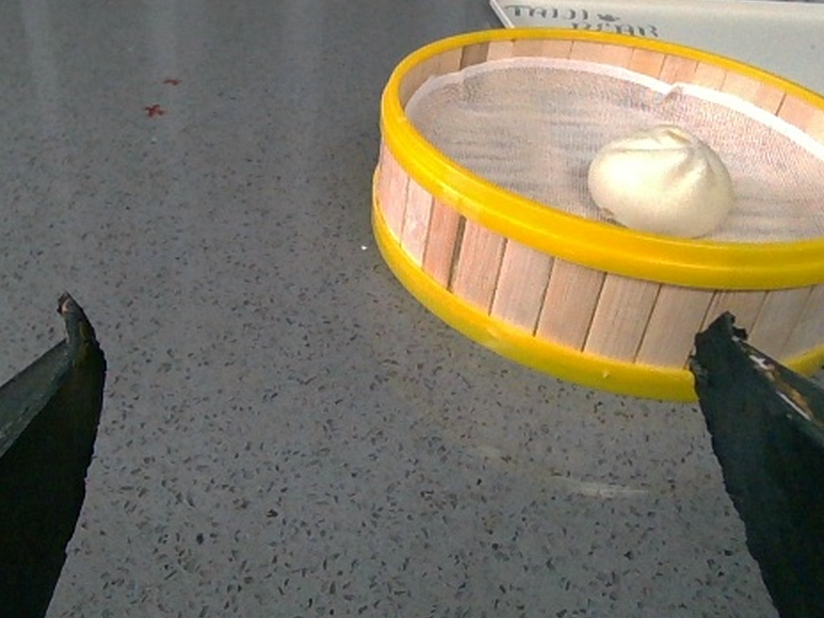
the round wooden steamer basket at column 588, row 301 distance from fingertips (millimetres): 166
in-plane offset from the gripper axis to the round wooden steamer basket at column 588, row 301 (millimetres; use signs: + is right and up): [+81, -82]
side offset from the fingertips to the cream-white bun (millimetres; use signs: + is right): +125
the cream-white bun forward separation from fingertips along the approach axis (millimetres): 178
